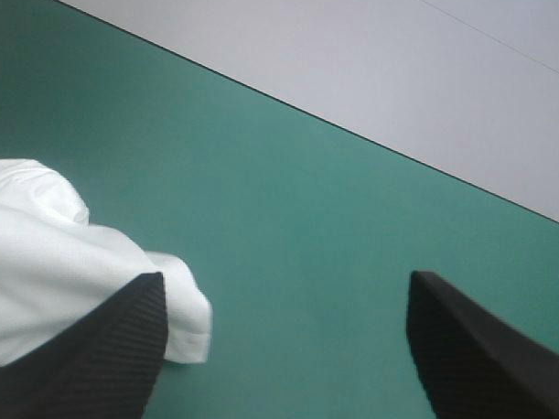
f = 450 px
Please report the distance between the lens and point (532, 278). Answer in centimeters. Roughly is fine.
38 centimeters
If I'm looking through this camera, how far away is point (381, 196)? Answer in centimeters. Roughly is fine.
35 centimeters
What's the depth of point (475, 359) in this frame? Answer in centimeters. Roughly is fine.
9 centimeters
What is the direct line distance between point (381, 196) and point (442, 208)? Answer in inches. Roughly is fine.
2 inches
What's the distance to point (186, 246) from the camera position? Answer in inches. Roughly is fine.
11 inches
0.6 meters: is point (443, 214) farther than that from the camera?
No
